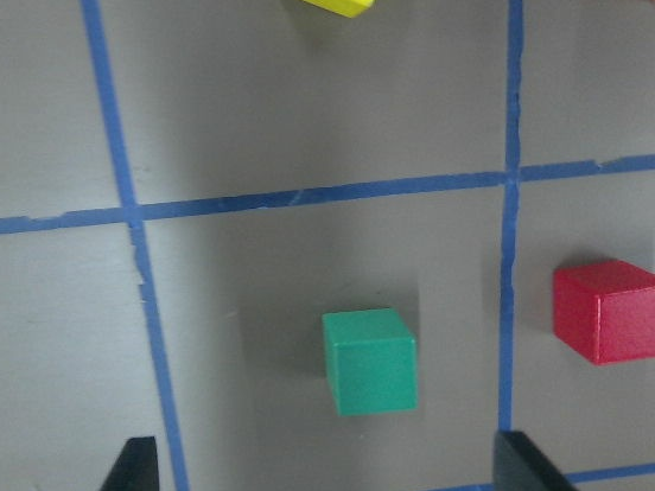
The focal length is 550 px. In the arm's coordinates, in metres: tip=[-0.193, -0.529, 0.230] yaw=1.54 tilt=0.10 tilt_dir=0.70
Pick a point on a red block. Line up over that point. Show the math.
Red block: at (604, 311)
Going straight down, the gripper lands at: (278, 278)
Offset right in the picture ≈ 0.193 m
Offset up in the picture ≈ -0.015 m
Picture right, in the arm's axes = (cos(yaw), sin(yaw)) = (cos(1.54), sin(1.54)) = (0.031, 1.000)
Picture up, in the arm's axes = (-sin(yaw), cos(yaw)) = (-1.000, 0.031)
Move = offset right × picture right + offset up × picture up = 0.193 × (0.031, 1.000) + (-0.015) × (-1.000, 0.031) = (0.021, 0.193) m
New position = tip + move = (-0.193, -0.529) + (0.021, 0.193) = (-0.172, -0.336) m
Length of the move = √(0.021² + 0.193²) = 0.194 m
Lined up before moving (within 0.02 m)? 0.194 ≥ 0.02, so no
